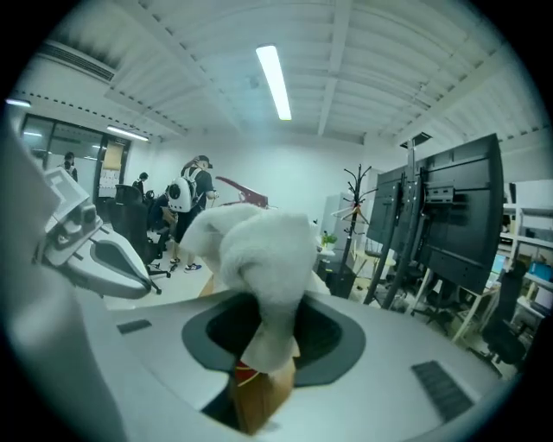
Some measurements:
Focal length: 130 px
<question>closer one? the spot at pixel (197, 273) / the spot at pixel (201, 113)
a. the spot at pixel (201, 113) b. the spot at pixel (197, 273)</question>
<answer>b</answer>
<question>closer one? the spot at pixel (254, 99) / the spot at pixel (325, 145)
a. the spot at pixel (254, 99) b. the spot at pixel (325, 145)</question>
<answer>a</answer>
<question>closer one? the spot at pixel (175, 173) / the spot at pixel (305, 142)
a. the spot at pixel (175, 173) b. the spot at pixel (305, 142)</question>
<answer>b</answer>
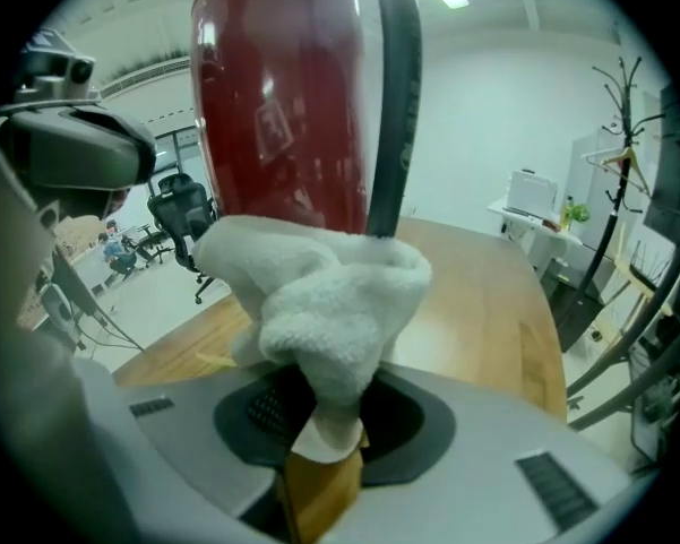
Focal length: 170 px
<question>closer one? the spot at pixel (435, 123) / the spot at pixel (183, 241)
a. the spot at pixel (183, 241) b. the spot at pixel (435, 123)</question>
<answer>a</answer>
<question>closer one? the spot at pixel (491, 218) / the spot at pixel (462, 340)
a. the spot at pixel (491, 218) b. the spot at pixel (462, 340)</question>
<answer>b</answer>
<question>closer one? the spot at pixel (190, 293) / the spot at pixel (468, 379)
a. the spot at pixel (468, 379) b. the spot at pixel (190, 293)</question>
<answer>a</answer>
